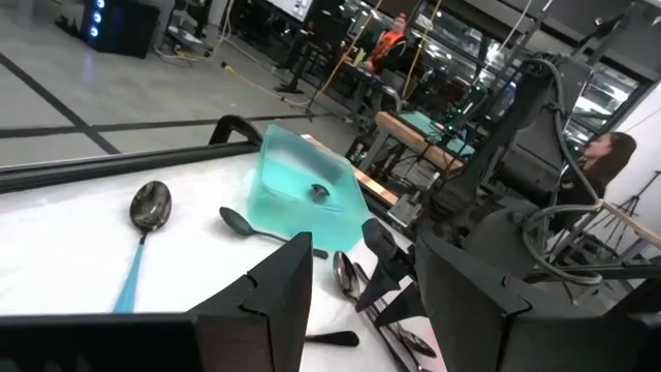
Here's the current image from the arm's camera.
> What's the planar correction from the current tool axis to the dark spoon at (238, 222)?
Left by 14 cm and down by 13 cm
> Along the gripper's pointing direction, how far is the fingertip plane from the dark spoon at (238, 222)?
30 cm
